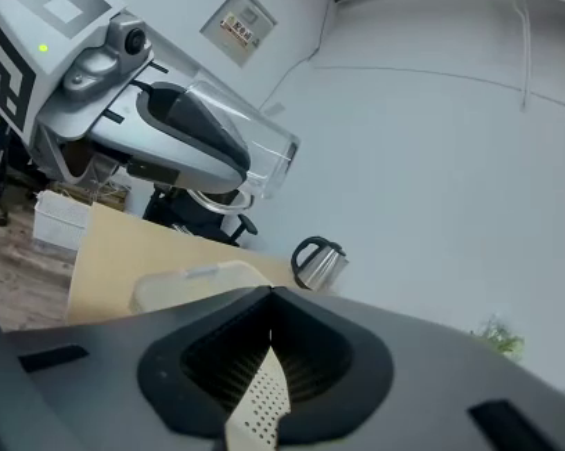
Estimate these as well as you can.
Which is nearer to us in this shot, the surface at [105, 215] or the surface at [276, 230]?
the surface at [105, 215]
checking depth order, the surface at [189, 32] or the surface at [456, 198] nearer the camera?
the surface at [456, 198]
Tell me how far into the scene the surface at [364, 292] sits, measured from the camera.
102.9 centimetres
If I'm looking through this camera, how far away is the surface at [193, 72]?
134.5 centimetres
